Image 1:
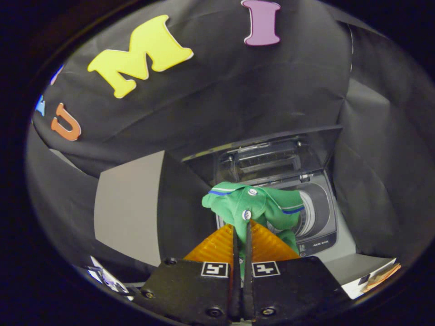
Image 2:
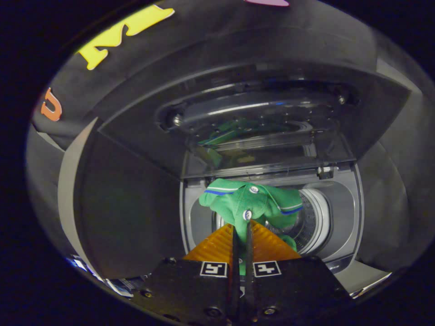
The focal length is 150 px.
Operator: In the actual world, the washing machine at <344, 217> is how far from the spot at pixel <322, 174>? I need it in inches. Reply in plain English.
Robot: The direct distance between the washing machine at <344, 217> and the spot at pixel <322, 174> works out to 4.5 in.
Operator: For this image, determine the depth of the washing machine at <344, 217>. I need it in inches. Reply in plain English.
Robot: The depth of the washing machine at <344, 217> is 7.1 in.
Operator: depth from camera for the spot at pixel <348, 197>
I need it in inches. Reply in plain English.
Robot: Relative to the camera, the spot at pixel <348, 197> sits at a depth of 7.1 in.
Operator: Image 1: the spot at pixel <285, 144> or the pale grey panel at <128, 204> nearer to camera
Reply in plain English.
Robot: Looking at the spot at pixel <285, 144> and the pale grey panel at <128, 204>, what sits nearer the lens is the spot at pixel <285, 144>.
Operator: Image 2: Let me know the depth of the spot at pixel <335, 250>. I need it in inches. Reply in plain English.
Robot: The spot at pixel <335, 250> is at a depth of 6.2 in.
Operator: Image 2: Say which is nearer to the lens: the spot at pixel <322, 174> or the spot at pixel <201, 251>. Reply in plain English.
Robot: Comparing how far the spot at pixel <322, 174> and the spot at pixel <201, 251> are from the camera, the nearer is the spot at pixel <201, 251>.
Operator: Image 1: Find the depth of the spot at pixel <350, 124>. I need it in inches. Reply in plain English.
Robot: The estimated depth of the spot at pixel <350, 124> from the camera is 16.5 in.
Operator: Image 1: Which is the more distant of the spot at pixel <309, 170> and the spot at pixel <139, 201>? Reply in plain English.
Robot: Checking the spot at pixel <309, 170> against the spot at pixel <139, 201>, the farther from the camera turns out to be the spot at pixel <309, 170>.
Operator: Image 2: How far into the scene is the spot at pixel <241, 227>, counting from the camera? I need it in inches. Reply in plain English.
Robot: The distance from the camera to the spot at pixel <241, 227> is 4.7 in.
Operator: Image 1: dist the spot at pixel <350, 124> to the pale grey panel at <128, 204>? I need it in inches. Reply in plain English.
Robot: The 3D distance between the spot at pixel <350, 124> and the pale grey panel at <128, 204> comes to 34.9 in.
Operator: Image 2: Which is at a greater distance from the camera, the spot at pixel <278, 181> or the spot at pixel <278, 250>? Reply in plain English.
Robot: Depth comparison of the spot at pixel <278, 181> and the spot at pixel <278, 250>: the farther is the spot at pixel <278, 181>.
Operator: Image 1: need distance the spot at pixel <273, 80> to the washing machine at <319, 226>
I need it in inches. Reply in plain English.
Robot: The vector from the spot at pixel <273, 80> to the washing machine at <319, 226> has a length of 25.9 in.
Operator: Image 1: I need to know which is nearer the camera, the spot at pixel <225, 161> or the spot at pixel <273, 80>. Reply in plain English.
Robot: Looking at the spot at pixel <225, 161> and the spot at pixel <273, 80>, what sits nearer the lens is the spot at pixel <225, 161>.
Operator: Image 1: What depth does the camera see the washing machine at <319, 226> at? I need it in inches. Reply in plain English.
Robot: The distance between the camera and the washing machine at <319, 226> comes out to 12.6 in.
